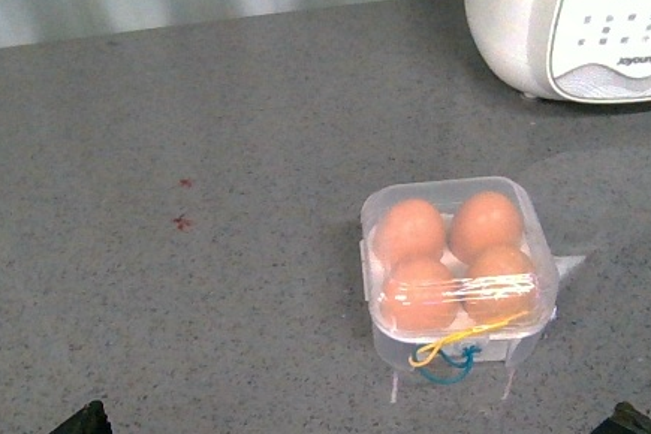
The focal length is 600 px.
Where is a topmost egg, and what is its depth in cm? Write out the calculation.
Location: (487, 222)
Endpoints: (450, 236), (518, 212)
Apparent span = √((518 − 450)² + (236 − 212)²) = 72 px
True span ≈ 4.0 cm
Depth = focal length × true span / apparent span = 600 × 4.0 / 72 = 33.3 cm
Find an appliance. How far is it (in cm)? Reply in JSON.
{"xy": [590, 17], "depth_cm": 41.7}
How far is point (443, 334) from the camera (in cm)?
31.4
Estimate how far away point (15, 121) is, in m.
0.564
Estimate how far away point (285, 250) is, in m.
0.416
